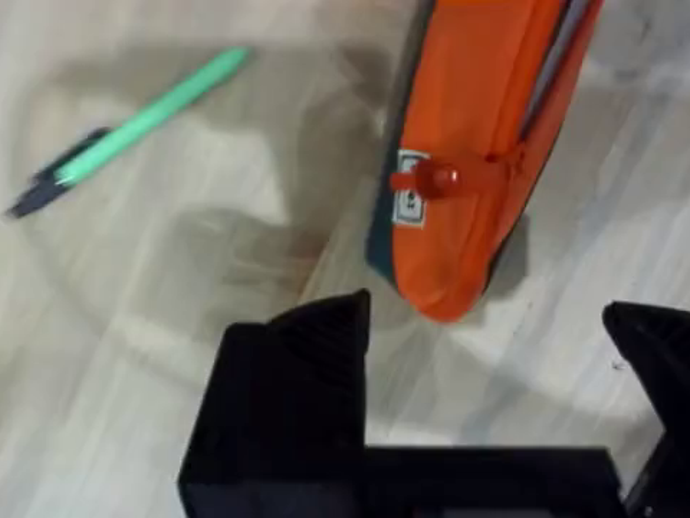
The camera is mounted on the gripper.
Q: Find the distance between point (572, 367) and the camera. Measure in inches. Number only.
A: 13.8
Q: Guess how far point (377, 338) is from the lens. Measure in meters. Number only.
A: 0.324
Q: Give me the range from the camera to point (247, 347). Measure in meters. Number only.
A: 0.131
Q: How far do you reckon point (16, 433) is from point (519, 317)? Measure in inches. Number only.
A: 12.1
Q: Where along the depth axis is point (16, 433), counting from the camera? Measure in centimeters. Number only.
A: 30.6
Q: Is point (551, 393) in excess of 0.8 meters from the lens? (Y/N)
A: N.
